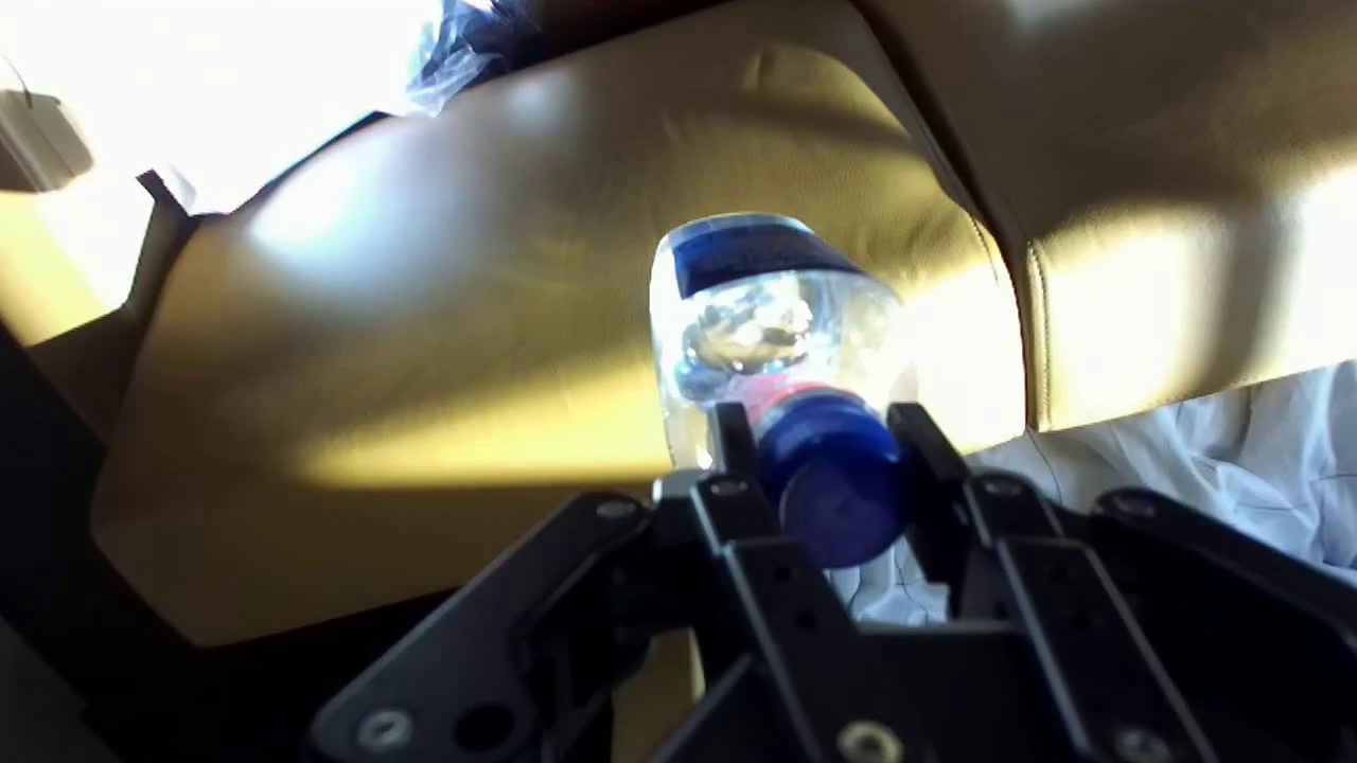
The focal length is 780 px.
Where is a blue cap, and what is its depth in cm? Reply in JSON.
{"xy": [827, 446], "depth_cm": 14.6}
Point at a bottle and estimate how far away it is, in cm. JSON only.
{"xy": [779, 335], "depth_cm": 18.1}
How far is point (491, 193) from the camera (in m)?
0.54
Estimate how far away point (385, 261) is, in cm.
52.5
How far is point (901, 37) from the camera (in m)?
0.56
